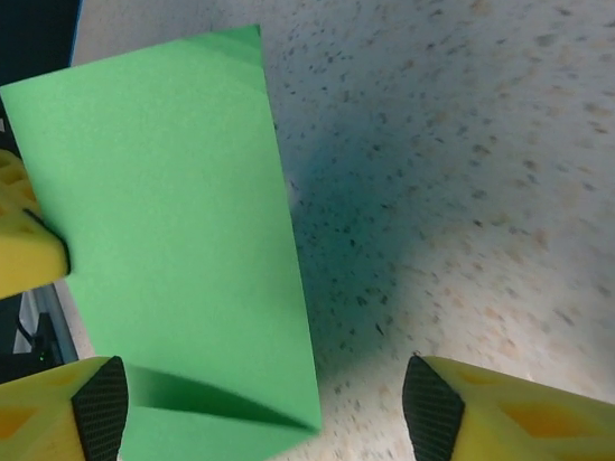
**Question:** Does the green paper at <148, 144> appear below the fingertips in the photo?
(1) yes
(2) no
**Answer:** (2) no

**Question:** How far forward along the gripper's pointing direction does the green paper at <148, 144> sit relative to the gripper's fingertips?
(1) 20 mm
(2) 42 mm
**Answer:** (2) 42 mm

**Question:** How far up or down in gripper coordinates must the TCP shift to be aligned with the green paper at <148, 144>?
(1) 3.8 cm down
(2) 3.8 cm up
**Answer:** (2) 3.8 cm up

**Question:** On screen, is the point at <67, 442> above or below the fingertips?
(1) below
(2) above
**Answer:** (1) below

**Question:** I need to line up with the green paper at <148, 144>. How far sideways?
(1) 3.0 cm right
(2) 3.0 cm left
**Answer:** (2) 3.0 cm left

